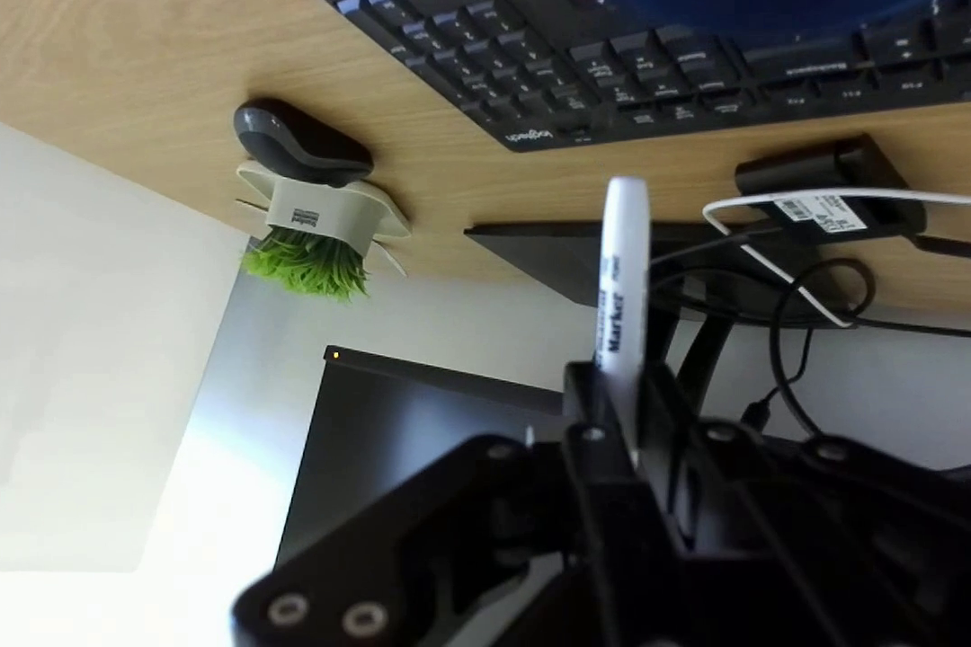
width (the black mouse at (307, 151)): 4.7 cm
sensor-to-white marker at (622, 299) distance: 15.8 cm
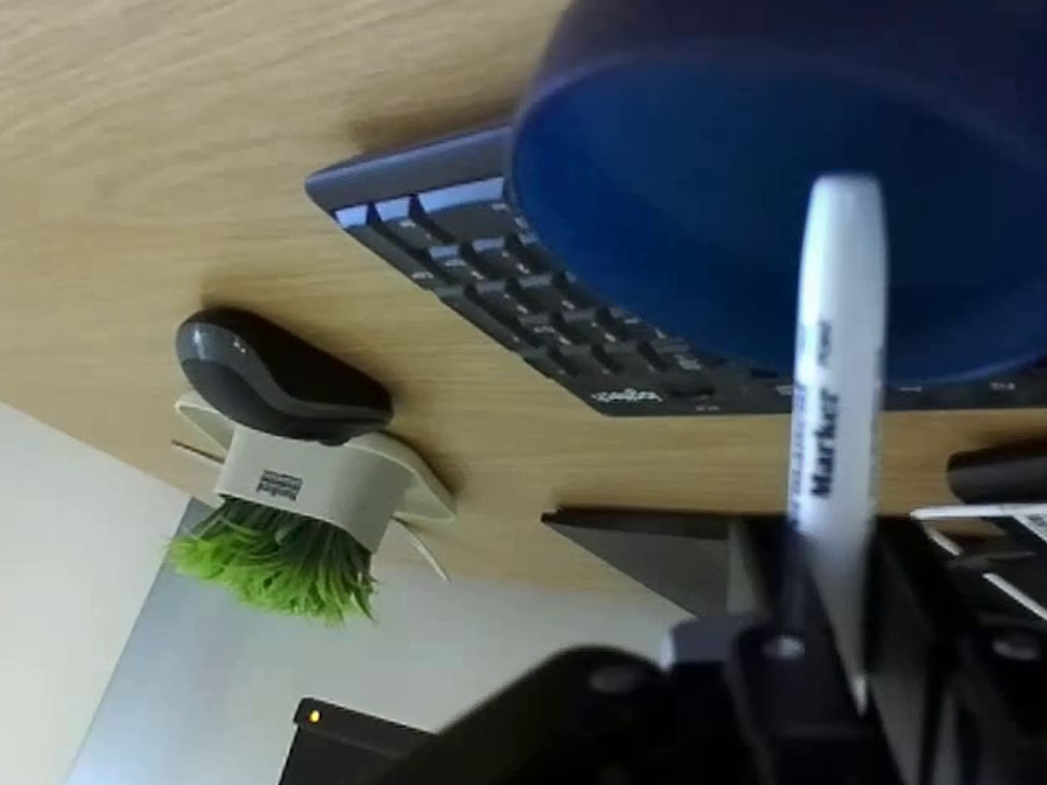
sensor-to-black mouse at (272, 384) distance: 51.0 cm
